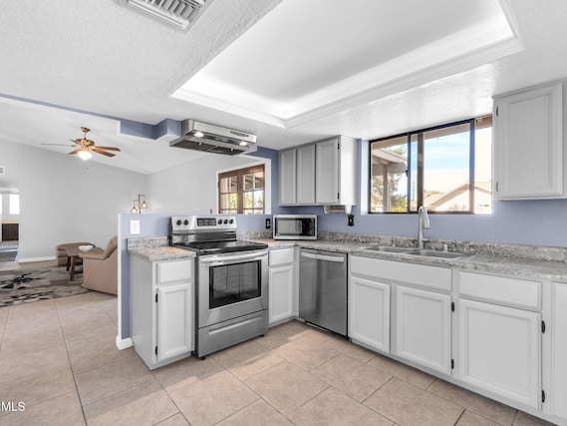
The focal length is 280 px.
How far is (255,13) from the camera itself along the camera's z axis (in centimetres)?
134

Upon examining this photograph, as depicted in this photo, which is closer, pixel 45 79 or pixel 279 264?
pixel 45 79

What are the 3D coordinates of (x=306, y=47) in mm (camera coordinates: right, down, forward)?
(155, -1145, 1960)

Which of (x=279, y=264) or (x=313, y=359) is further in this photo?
(x=279, y=264)

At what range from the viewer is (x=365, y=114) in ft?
8.43

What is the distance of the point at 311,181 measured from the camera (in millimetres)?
3568

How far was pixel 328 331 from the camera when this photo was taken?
3042mm

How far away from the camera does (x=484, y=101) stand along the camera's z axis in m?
2.32

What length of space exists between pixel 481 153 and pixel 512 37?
129 centimetres

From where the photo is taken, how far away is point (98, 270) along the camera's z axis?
419 cm

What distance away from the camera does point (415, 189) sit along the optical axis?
3.12 metres

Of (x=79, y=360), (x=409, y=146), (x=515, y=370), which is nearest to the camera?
(x=515, y=370)

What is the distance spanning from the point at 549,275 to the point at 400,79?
1.56 metres

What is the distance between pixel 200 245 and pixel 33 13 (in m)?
1.97

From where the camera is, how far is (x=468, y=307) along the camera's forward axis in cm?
203

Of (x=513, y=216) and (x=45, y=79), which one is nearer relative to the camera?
(x=45, y=79)

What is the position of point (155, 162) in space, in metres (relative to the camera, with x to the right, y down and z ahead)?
(-3.27, -1.30, 7.09)

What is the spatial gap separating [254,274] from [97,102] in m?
2.09

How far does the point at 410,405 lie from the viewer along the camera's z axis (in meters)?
1.92

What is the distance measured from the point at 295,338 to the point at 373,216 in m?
1.60

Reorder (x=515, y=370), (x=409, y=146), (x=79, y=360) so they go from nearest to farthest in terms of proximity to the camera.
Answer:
(x=515, y=370)
(x=79, y=360)
(x=409, y=146)

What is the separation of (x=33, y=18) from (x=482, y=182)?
3.39 meters

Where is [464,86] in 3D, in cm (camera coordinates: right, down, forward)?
(128, -90, 205)
